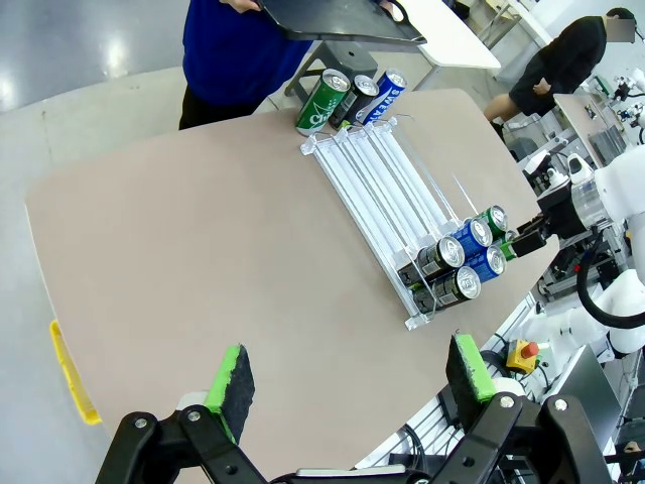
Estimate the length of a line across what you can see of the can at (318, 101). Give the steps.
Physical size ~ 4.8 cm
Opposite edges: (309, 96), (333, 110)
Size in the image = sqrt((333 - 309)**2 + (110 - 96)**2) = 28 px
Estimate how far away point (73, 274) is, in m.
0.41
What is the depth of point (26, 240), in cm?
107.6
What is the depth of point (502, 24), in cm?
287.9
